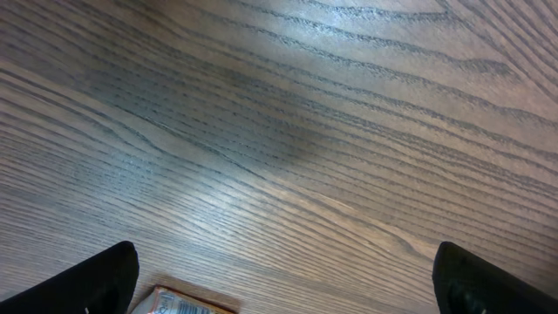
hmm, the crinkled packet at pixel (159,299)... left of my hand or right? Left.
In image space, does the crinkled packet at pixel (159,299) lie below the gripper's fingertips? Yes.
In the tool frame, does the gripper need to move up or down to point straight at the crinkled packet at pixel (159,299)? Down.
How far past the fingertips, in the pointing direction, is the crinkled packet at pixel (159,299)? ~6.7 centimeters.
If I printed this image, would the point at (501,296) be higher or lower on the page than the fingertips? Lower.
